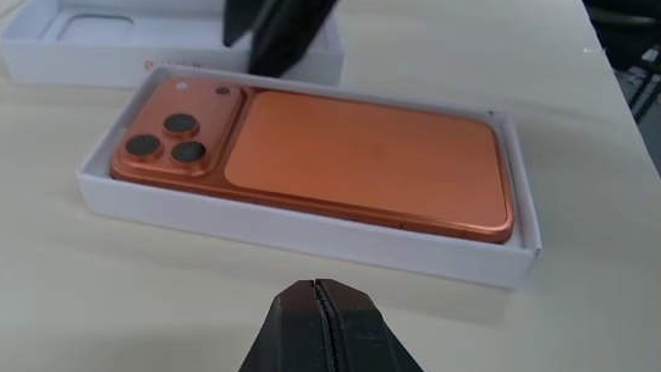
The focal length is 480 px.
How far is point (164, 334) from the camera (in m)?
0.16
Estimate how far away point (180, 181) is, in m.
0.18
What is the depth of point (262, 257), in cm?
19.0
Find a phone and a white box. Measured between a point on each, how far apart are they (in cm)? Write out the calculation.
Phone: at (339, 158), depth ≈ 19.9 cm
White box: at (488, 263), depth ≈ 17.7 cm
Gap in the image plane ≈ 6.8 cm
Depth gap = 19.9 − 17.7 = 2.2 cm
Distance = √(gap in the image plane² + depth gap²) = √(6.8² + 2.2²) = 7.1 cm
